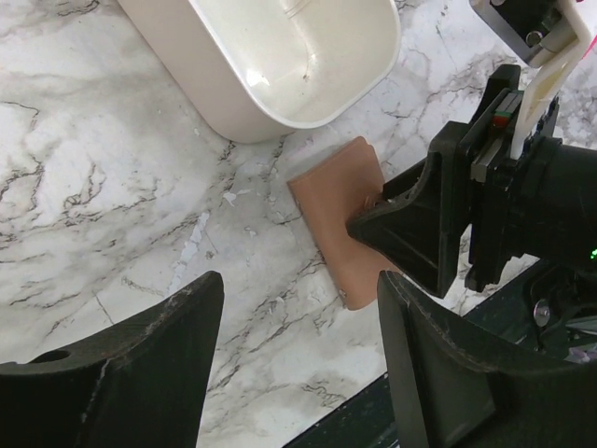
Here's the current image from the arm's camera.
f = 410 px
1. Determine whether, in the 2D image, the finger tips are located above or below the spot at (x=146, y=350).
Above
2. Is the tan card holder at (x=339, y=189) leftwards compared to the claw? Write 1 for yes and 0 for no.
0
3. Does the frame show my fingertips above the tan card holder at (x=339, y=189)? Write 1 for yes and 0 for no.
0
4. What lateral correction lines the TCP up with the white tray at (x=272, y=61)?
Left: 2.4 cm
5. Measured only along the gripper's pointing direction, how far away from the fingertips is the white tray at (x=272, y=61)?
~17.3 cm
